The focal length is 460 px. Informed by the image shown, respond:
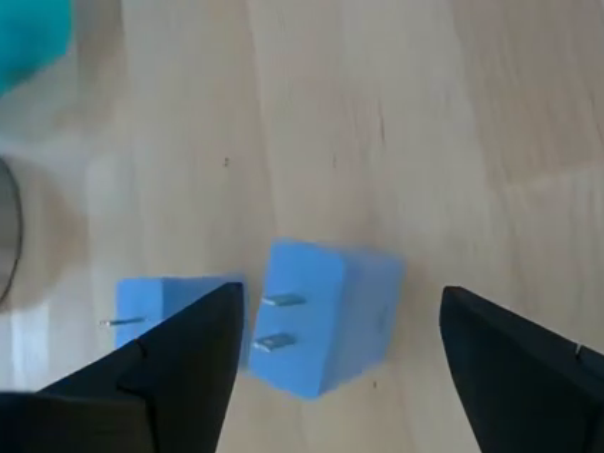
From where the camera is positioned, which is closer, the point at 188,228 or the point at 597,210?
the point at 597,210

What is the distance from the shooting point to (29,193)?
12.83 inches

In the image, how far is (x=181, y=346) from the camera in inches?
2.84

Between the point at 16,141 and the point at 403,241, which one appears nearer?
the point at 403,241

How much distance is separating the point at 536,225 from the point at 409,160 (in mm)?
52

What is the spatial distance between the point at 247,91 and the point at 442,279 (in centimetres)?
13.1

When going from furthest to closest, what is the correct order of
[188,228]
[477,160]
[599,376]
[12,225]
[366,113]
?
1. [12,225]
2. [188,228]
3. [366,113]
4. [477,160]
5. [599,376]

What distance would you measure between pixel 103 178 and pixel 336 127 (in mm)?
161

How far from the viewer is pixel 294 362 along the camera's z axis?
14.3cm

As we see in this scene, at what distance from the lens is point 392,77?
190 millimetres

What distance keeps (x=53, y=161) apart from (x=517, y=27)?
290 millimetres

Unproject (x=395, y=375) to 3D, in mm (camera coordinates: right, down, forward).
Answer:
(37, 58, 181)

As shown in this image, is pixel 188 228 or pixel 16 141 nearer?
pixel 188 228

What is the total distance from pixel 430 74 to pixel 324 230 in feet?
0.252

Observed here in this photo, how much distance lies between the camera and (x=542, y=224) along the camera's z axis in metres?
0.158

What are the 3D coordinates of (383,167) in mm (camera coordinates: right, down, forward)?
(34, -24, 190)

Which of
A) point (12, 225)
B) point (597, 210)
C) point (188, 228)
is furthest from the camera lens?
point (12, 225)

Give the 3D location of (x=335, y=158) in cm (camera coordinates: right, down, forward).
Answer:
(1.5, -3.0, 20.1)

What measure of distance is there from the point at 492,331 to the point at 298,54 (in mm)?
170

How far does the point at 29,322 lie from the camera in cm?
31.5

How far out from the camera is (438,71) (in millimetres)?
180

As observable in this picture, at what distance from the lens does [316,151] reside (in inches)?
8.12

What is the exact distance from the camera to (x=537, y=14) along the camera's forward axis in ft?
0.536
